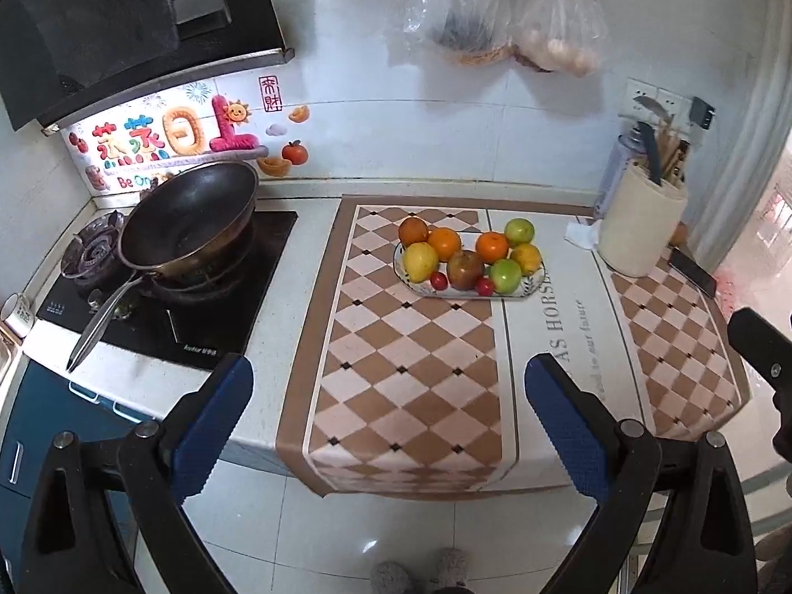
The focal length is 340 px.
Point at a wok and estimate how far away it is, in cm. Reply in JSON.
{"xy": [187, 223], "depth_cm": 64.3}
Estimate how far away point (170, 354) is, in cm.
49.8
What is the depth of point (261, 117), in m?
0.661
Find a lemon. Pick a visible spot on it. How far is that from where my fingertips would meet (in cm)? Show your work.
Where the fingertips would meet: pixel (386, 345), depth ≈ 13.1 cm
Lemon: pixel (420, 259), depth ≈ 56.1 cm
Ahead = object depth − fingertip depth = 56.1 − 13.1 = 43.0 cm
Right of the fingertips ≈ 5.5 cm
Down from the fingertips ≈ -3.1 cm
Straight-line distance = √(ahead² + right² + down²) = √(43.0² + 5.5² + (-3.1)²) = 43.5 cm
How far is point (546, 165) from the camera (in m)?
0.693
